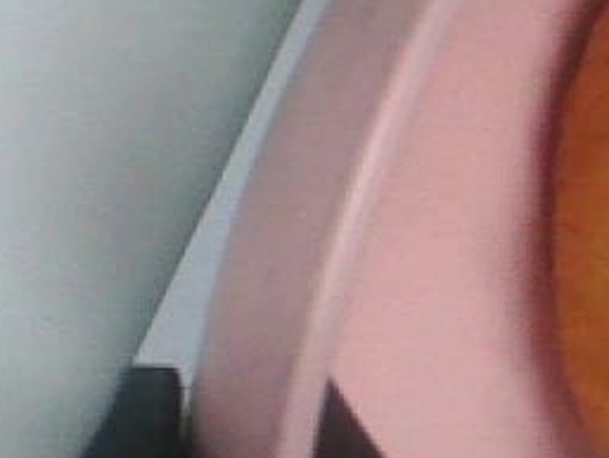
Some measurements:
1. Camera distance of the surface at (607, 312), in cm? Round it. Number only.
14
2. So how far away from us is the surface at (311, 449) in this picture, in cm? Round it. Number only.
10
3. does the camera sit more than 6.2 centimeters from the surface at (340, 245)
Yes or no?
yes
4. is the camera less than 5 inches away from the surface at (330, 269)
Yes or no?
yes
